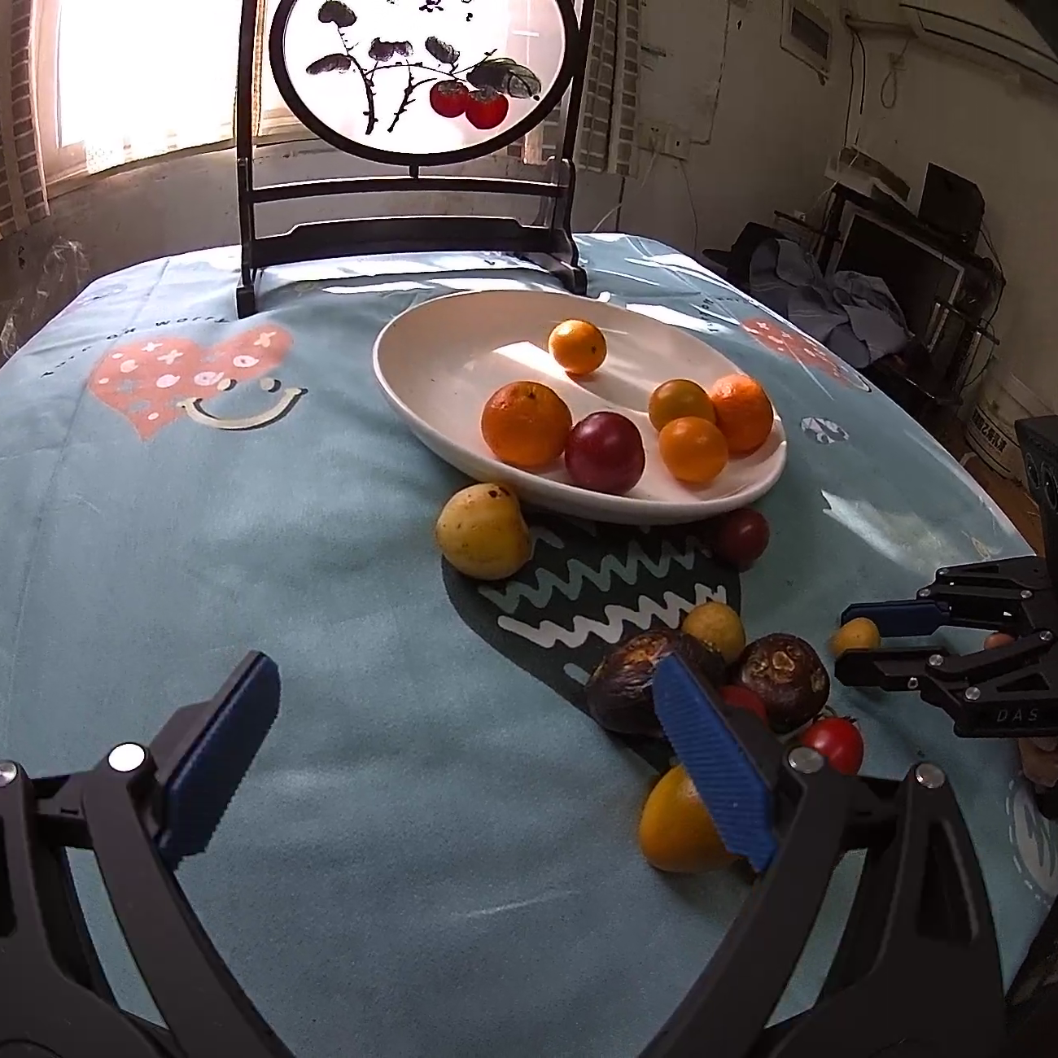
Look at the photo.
- For someone standing behind the camera and facing the same way, is the yellow pear to their right or left of the orange-yellow fruit at (677, 823)?
Options: right | left
- left
- In a depth map from this camera where larger values mean farther, would the round painted screen have a smaller value than the yellow pear?
Options: yes | no
- no
- If the frame were rotated by two half-turns, where would the orange-yellow fruit at (677, 823) sit relative to the yellow pear, right or left?
Options: left | right
- right
- If this image were a map with north pointing down, which of the orange-yellow fruit at (677, 823) or the yellow pear would lie further north?
Options: the yellow pear | the orange-yellow fruit
- the orange-yellow fruit
- Towing the yellow pear and the round painted screen away from the lens together, is the round painted screen the trailing one?
Options: yes | no
- no
